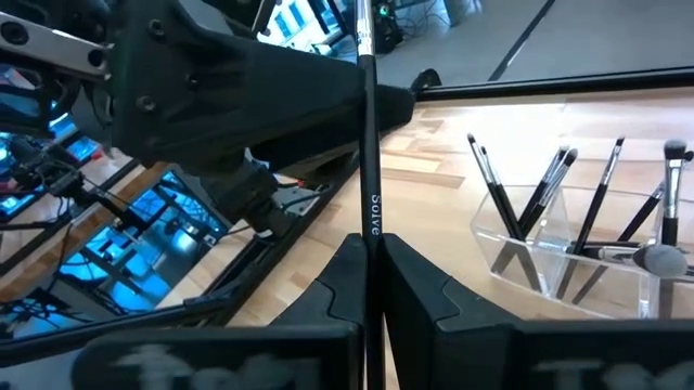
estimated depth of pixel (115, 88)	0.113 meters
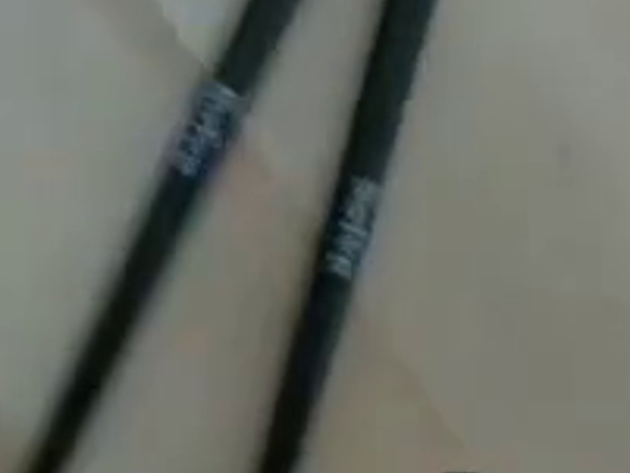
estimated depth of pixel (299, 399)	0.123 meters
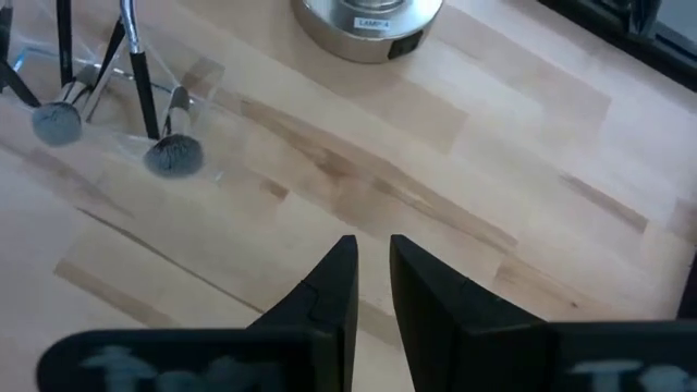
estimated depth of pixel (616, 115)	0.324 meters
